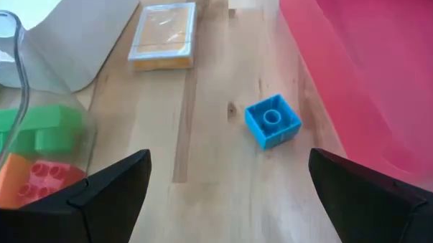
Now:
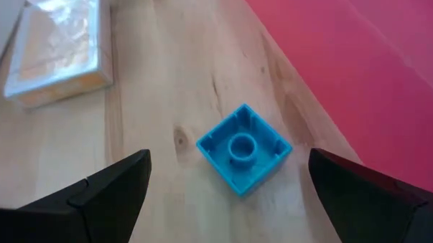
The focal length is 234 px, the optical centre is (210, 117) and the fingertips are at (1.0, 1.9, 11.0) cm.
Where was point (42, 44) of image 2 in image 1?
[153, 32]
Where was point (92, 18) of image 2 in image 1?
[189, 22]
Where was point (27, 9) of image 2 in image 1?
[146, 8]
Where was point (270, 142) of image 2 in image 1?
[288, 119]
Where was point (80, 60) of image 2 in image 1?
[177, 47]
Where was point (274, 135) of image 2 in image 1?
[292, 114]
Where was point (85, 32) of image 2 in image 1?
[183, 30]
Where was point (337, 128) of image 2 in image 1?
[333, 125]
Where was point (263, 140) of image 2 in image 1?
[284, 118]
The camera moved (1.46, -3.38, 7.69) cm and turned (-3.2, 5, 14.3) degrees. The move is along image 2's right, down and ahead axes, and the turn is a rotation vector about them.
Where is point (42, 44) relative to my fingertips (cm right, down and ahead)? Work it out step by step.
In image 1: (153, 32)
Lens distortion: small
With the camera's turn undone = (153, 32) rotated by (3.2, -5, -14.3) degrees = (107, 35)
Shift in x = 107 - 42 = 65 px
Pixels from centre = 107 - 210 = -103 px
Depth = (focal length · move right - pixels from centre · move ahead) / shift = (234 · 1.46 - (-103) · 7.69) / 65 = (341.64 - (-792.07)) / 65 = 1133.71 / 65 = 17.4 cm
Right of the camera ≈ -12.7 cm
Down from the camera ≈ -5.6 cm
Offset = (right, down, depth) - fingertips = (-12.7, -5.6, 17.4) - (1.0, 1.9, 11.0) = (-13.7, -7.5, 6.4) cm
Between the fingers? no
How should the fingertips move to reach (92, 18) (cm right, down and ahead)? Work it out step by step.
In image 1: (189, 22)
Lens distortion: small
With the camera's turn undone = (189, 22) rotated by (3.2, -5, -14.3) degrees = (142, 16)
Shift in x = 142 - 92 = 50 px
Pixels from centre = 142 - 210 = -68 px
Depth = (focal length · move right - pixels from centre · move ahead) / shift = (234 · 1.46 - (-68) · 7.69) / 50 = (341.64 - (-522.92)) / 50 = 864.56 / 50 = 17.3 cm
Right of the camera ≈ -8.9 cm
Down from the camera ≈ -7.5 cm
Offset = (right, down, depth) - fingertips = (-8.9, -7.5, 17.3) - (1.0, 1.9, 11.0) = (-9.9, -9.4, 6.3) cm
Between the fingers? no
